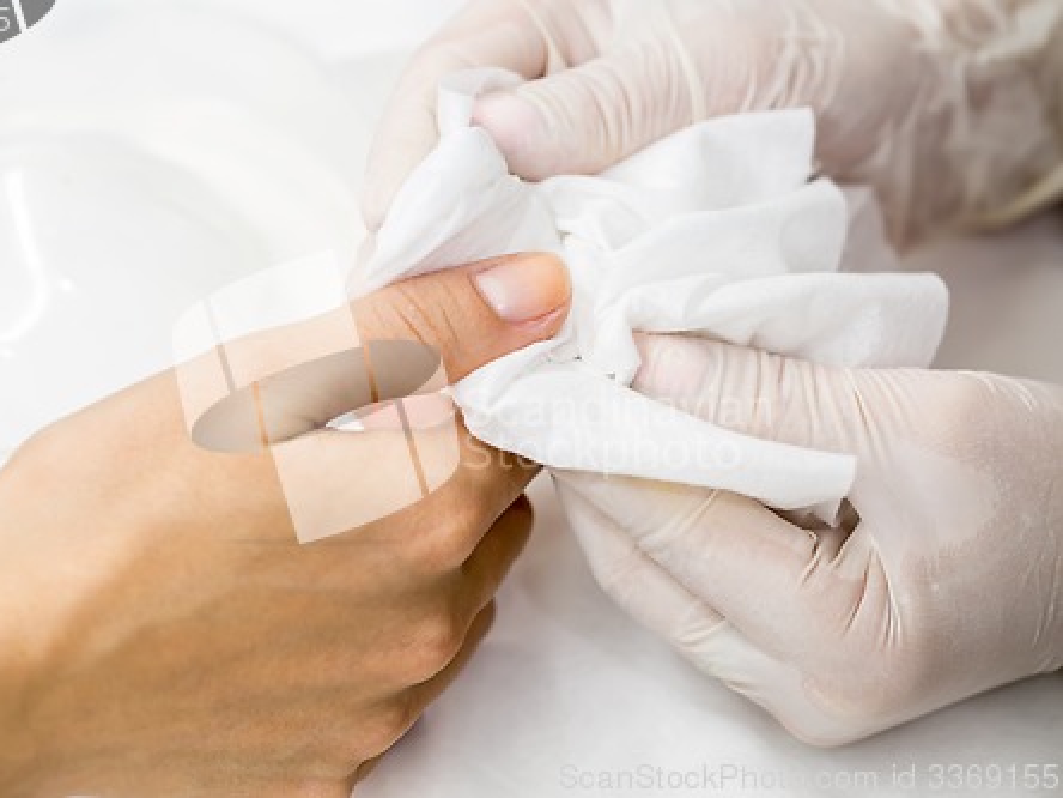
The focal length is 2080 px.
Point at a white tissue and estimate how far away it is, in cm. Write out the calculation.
Location: (661, 276)
Edge pixels: (384, 228), (934, 348)
Span in the image = √((934 - 384)² + (348 - 228)²) = 563 px
Physical span ≈ 12.5 cm
Depth = focal length · physical span / span in the image = 2080 · 12.5 / 563 = 46.2 cm
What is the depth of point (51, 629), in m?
0.418
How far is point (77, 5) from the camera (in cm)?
61.0
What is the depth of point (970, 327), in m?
0.558
